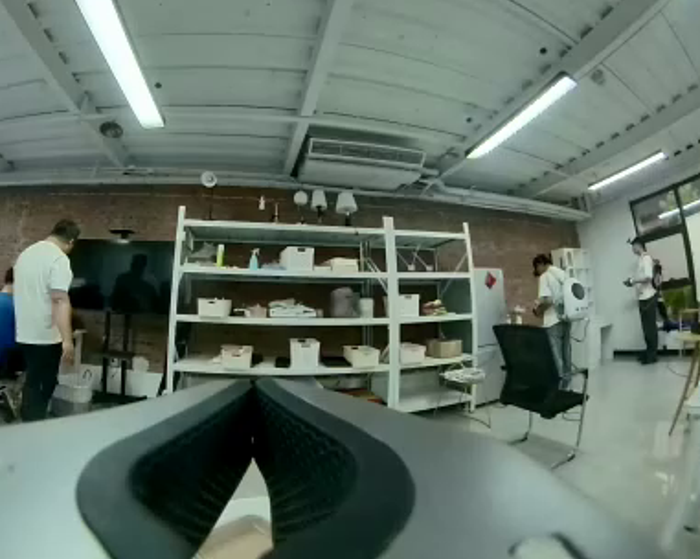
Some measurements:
<question>More than 6 m between the camera and the spot at (443, 350)? True or false?</question>
<answer>false</answer>
<question>More than 1 m between the camera and the spot at (155, 144)? True or false?</question>
<answer>true</answer>
<question>More than 6.5 m between the camera and the spot at (258, 330)? True or false?</question>
<answer>false</answer>
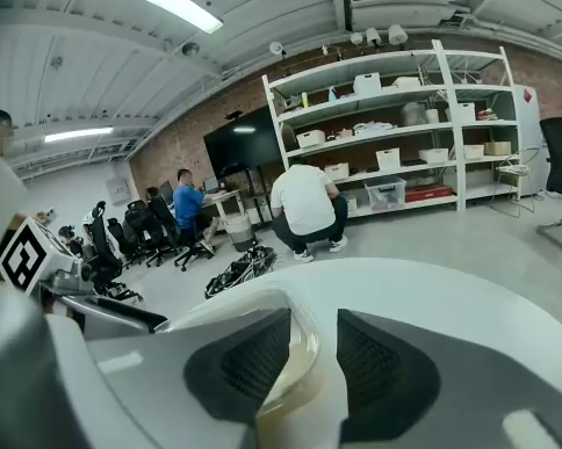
<question>More than 0.53 m between the camera and the spot at (460, 262)? True or false?</question>
<answer>true</answer>
<question>More than 4 m between the camera and the spot at (352, 241)? True or false?</question>
<answer>false</answer>
<question>More than 0.7 m between the camera and the spot at (398, 88)? True or false?</question>
<answer>true</answer>
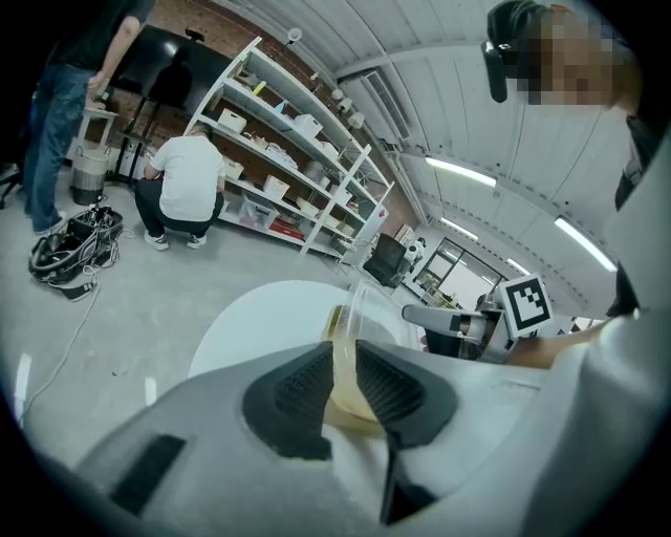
<question>More than 9 m between the camera and the spot at (410, 173)? True or false?</question>
<answer>false</answer>
<question>More than 3 m between the camera and the spot at (424, 178)? True or false?</question>
<answer>true</answer>
<question>More than 4 m between the camera and the spot at (372, 130)? True or false?</question>
<answer>false</answer>
